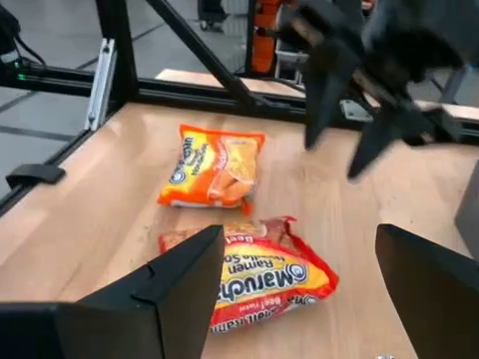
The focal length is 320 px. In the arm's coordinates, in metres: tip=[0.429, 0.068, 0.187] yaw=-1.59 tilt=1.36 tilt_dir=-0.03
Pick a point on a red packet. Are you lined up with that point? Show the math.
Red packet: at (257, 274)
Spot straight below the gripper: below the picture
Gap right in the picture ~ -0.011 m
Gap up in the picture ~ 0.097 m
Picture right, in the arm's axes = (cos(yaw), sin(yaw)) = (cos(-1.59), sin(-1.59)) = (-0.019, -1.000)
Picture up, in the arm's axes = (-sin(yaw), cos(yaw)) = (1.000, -0.019)
Move = gap right * picture right + gap up * picture up = -0.011 * (-0.019, -1.000) + 0.097 * (1.000, -0.019) = (0.097, 0.009) m
Goal = tip + move = (0.429, 0.068) + (0.097, 0.009) = (0.526, 0.077) m
Length of the move = sqrt(0.097**2 + 0.009**2) = 0.097 m
Lined up (within 0.02 m)? 0.097 >= 0.02, so no
